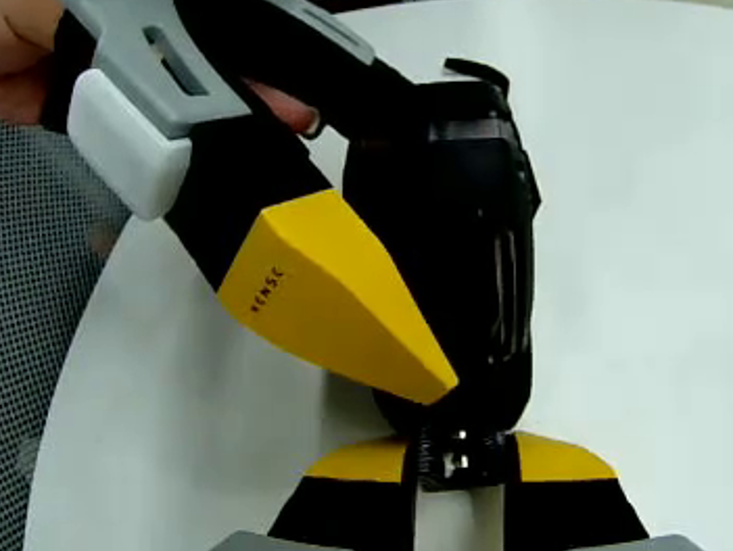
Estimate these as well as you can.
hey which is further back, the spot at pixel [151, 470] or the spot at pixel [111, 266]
The spot at pixel [111, 266]

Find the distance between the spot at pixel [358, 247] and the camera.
9.2 cm

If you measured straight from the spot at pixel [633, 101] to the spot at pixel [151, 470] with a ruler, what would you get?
31.5 cm

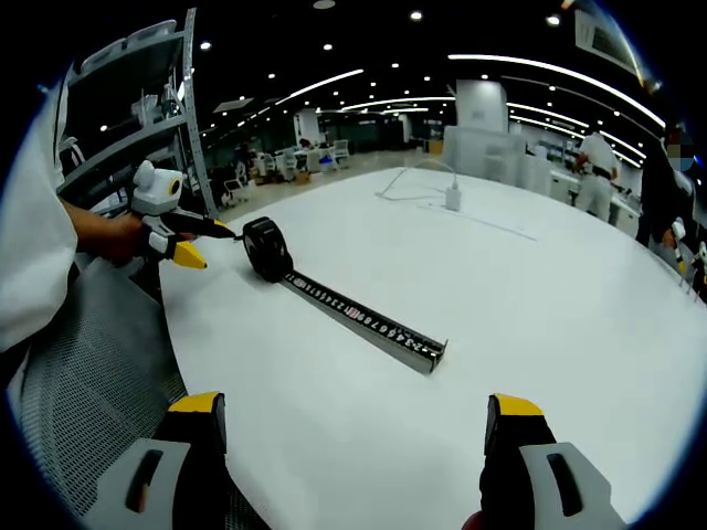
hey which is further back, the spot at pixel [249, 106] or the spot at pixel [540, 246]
The spot at pixel [249, 106]

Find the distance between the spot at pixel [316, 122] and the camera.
462.5 cm

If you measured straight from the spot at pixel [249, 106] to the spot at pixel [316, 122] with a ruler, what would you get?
170.2 cm

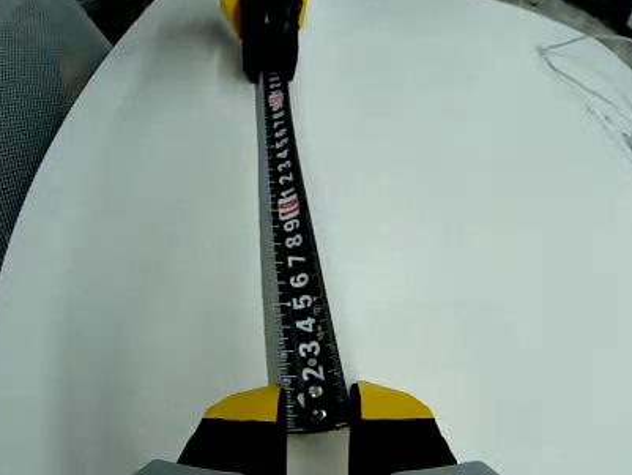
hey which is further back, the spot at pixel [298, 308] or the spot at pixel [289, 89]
The spot at pixel [289, 89]

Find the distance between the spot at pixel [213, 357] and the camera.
13.6 cm

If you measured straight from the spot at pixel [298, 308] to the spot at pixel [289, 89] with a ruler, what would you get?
16.4 cm

